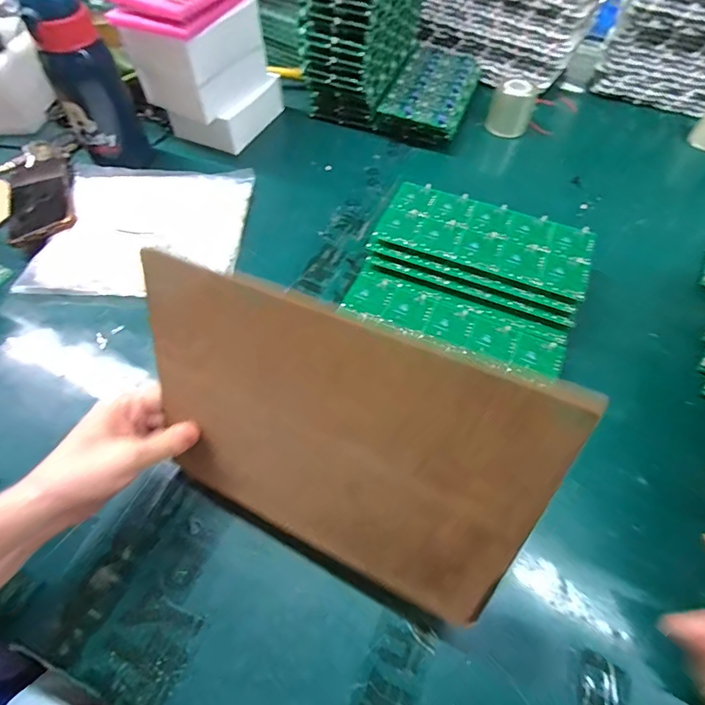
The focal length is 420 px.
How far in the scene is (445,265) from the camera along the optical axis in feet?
1.475

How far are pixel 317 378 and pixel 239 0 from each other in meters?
0.566

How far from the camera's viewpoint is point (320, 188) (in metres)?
0.582

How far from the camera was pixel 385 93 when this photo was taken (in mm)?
632

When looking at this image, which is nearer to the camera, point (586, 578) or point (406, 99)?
point (586, 578)

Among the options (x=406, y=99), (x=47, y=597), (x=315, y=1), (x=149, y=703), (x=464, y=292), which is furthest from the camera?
(x=406, y=99)

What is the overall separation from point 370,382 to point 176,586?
0.789 ft

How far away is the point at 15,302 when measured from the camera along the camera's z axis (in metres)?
0.457

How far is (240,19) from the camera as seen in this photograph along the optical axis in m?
0.544

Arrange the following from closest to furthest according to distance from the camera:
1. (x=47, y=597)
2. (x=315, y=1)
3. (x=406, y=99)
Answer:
(x=47, y=597) → (x=315, y=1) → (x=406, y=99)

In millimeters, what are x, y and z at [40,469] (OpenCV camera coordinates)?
(-200, 75, 271)

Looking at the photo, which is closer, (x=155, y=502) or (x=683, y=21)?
(x=155, y=502)

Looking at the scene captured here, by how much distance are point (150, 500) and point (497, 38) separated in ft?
2.704

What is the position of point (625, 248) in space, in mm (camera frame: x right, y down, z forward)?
(338, -129, 522)

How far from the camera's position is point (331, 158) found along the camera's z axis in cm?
62.2

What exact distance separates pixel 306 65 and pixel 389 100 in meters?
0.131

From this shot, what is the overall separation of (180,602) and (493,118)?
715 millimetres

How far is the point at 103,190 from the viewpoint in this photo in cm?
53.1

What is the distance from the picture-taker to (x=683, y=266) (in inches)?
19.71

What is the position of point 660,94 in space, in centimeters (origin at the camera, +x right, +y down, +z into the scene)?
(48.9, -41.0, 67.0)

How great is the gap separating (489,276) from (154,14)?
467mm

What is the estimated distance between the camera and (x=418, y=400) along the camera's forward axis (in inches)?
8.36

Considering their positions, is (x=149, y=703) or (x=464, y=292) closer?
(x=149, y=703)
